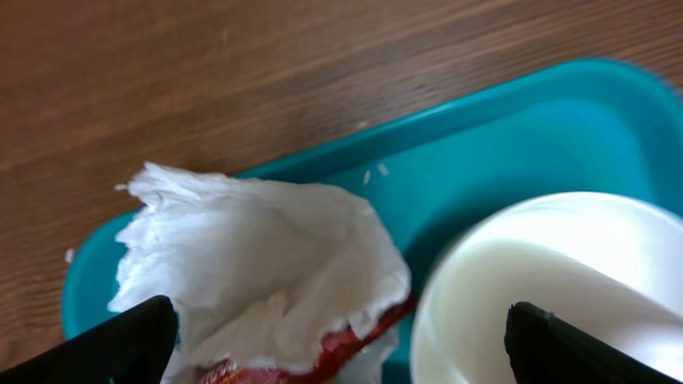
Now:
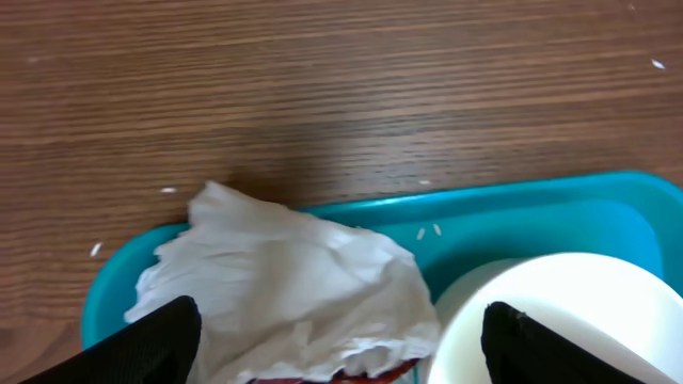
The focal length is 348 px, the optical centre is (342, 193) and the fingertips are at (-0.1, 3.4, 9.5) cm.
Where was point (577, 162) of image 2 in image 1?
[521, 68]
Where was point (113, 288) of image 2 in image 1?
[87, 284]
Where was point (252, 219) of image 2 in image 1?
[194, 190]
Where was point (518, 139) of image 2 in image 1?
[450, 59]
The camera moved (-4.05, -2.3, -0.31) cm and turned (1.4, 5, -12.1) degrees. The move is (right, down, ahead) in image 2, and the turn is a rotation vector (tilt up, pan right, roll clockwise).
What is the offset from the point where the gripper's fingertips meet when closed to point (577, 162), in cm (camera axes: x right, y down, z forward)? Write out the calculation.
In image 1: (521, 68)
Lens distortion: small
With the camera's turn undone = (521, 68) rotated by (-1.4, -5, 12.1) degrees = (503, 118)
Shift in x = 503 - 577 = -74 px
Pixels from centre = 503 - 342 = 161 px
Depth = (focal length × move right - pixels from centre × move ahead) / shift = (348 × (-4.05) - 161 × (-0.31)) / (-74) = (-1409.4 - (-49.91)) / (-74) = -1359.49 / (-74) = 18.4 cm
Right of the camera ≈ 12.6 cm
Down from the camera ≈ -1.6 cm
From the fingertips = (right, down, depth) - fingertips = (12.6, -1.6, 18.4) - (-0.1, 3.4, 9.5) = (12.7, -5.0, 8.9) cm
Between the fingers? no
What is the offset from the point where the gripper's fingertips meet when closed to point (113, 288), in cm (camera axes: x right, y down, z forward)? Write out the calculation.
In image 1: (87, 284)
Lens distortion: small
With the camera's turn undone = (87, 284) rotated by (-1.4, -5, 12.1) degrees = (20, 237)
Shift in x = 20 - 113 = -93 px
Pixels from centre = 20 - 342 = -322 px
Depth = (focal length × move right - pixels from centre × move ahead) / shift = (348 × (-4.05) - (-322) × (-0.31)) / (-93) = (-1409.4 - 99.82) / (-93) = -1509.22 / (-93) = 16.2 cm
Right of the camera ≈ -10.8 cm
Down from the camera ≈ 4.5 cm
From the fingertips = (right, down, depth) - fingertips = (-10.8, 4.5, 16.2) - (-0.1, 3.4, 9.5) = (-10.7, 1.1, 6.7) cm
Between the fingers? no
